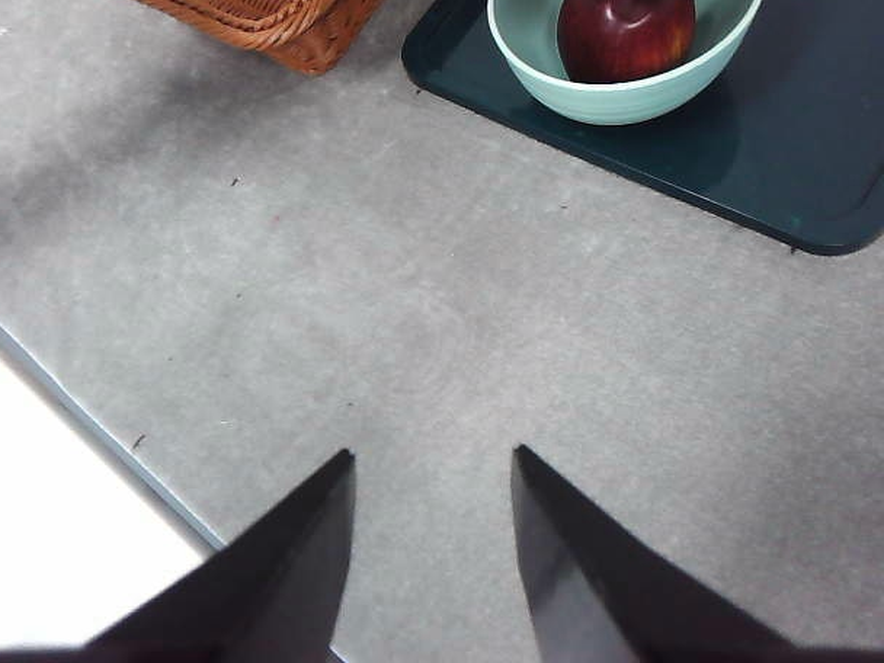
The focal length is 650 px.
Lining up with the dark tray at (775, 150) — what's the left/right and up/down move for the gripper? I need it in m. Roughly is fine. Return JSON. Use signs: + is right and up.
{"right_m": 0.16, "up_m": 0.03}
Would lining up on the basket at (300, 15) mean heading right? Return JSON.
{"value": false}
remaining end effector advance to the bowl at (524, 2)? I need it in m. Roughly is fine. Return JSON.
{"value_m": 0.26}
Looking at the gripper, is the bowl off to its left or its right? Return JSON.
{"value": "right"}
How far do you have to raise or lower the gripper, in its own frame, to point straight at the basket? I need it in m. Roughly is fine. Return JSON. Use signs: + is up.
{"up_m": 0.09}
